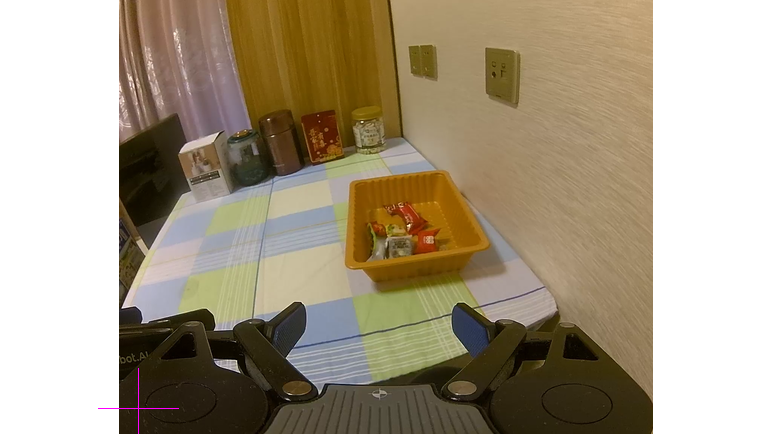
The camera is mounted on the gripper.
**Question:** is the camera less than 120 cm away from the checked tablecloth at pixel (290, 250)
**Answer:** Yep.

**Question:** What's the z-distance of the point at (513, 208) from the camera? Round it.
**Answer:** 47 cm.

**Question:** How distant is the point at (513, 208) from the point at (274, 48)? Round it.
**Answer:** 82 cm.

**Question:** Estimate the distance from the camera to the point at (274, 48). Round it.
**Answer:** 73 cm.

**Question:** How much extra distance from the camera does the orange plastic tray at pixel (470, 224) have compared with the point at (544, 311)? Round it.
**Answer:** 9 cm.

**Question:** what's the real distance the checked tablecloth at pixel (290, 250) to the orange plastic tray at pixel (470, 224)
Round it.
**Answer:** 35 cm.

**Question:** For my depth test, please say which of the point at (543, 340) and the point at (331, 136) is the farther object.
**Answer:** The point at (331, 136).

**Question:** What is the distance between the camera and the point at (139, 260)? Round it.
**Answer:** 88 cm.

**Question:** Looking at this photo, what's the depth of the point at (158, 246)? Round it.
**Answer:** 61 cm.

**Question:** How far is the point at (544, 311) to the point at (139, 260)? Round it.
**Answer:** 142 cm.

